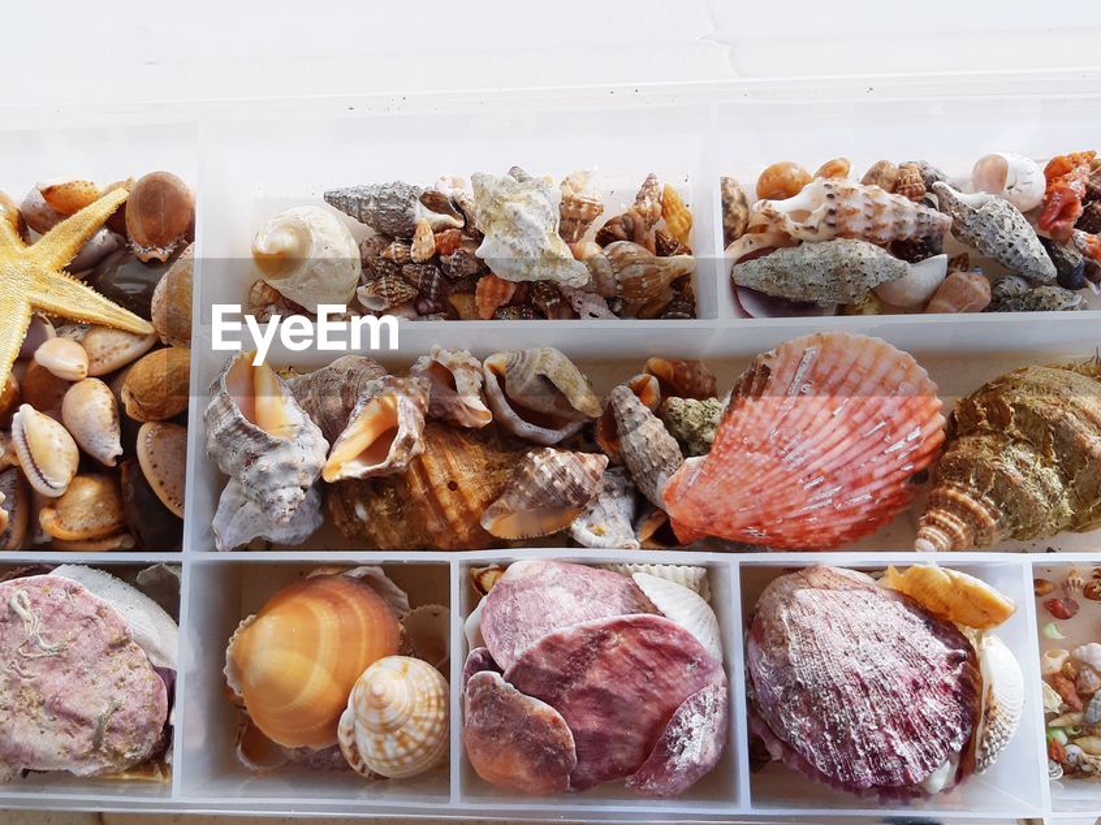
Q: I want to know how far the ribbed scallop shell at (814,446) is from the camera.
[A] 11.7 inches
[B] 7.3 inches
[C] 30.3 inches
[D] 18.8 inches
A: A
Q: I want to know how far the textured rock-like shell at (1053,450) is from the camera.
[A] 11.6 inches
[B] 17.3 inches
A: A
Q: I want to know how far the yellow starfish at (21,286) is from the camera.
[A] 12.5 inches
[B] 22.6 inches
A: A
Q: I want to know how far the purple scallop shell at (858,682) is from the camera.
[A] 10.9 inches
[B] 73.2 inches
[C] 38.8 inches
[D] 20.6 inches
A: A
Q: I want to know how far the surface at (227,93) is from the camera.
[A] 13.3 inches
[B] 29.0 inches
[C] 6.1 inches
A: A
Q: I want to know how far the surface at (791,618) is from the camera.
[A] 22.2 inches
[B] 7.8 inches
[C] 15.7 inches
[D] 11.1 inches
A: D
